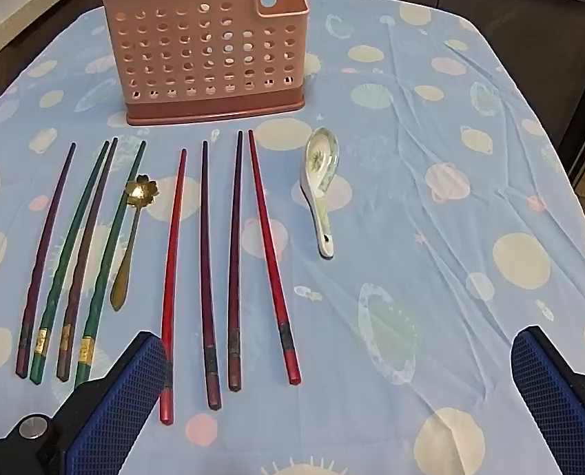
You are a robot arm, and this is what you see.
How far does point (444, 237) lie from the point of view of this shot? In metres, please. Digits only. 0.316
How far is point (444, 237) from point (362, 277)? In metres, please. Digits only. 0.078
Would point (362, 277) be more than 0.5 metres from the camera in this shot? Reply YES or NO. NO
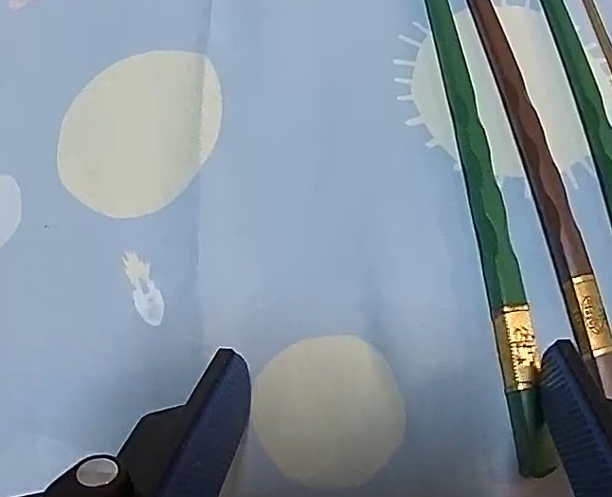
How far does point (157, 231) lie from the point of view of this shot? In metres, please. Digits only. 0.147
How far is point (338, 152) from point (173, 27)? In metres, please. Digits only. 0.071
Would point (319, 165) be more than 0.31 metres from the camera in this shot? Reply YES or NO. NO
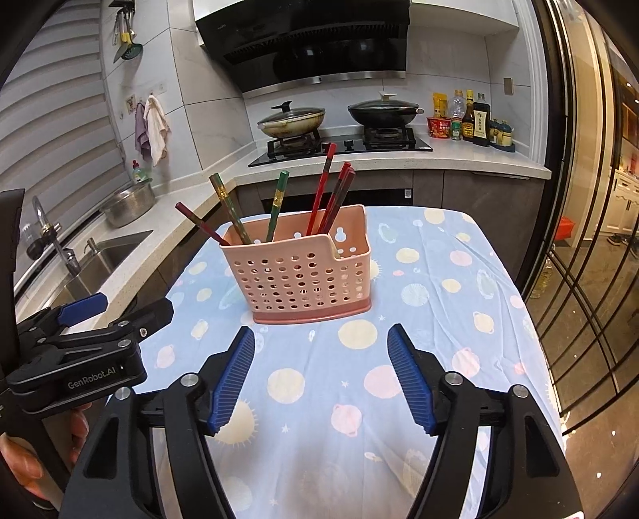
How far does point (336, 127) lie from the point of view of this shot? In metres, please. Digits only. 1.235
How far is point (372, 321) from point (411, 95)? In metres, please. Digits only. 1.306
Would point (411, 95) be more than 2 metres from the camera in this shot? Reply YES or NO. NO
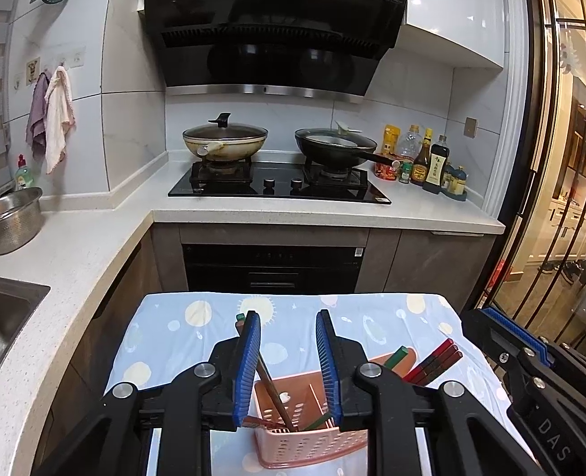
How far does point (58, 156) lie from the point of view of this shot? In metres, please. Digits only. 0.559
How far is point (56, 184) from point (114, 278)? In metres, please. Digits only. 0.485
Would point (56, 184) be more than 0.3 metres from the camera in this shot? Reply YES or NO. YES
